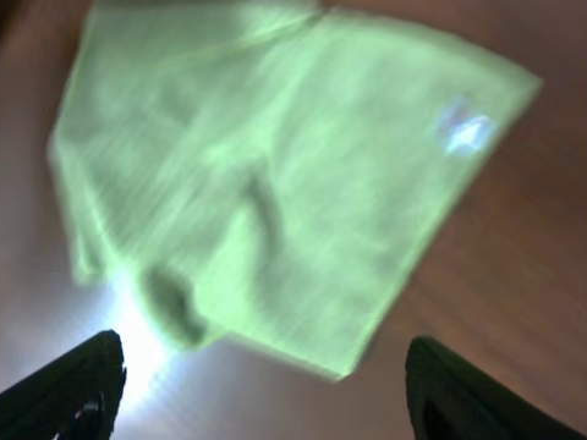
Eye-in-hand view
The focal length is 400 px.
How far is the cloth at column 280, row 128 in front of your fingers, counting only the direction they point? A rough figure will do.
The cloth at column 280, row 128 is 21 centimeters ahead.
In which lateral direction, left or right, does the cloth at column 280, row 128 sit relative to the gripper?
The cloth at column 280, row 128? right.
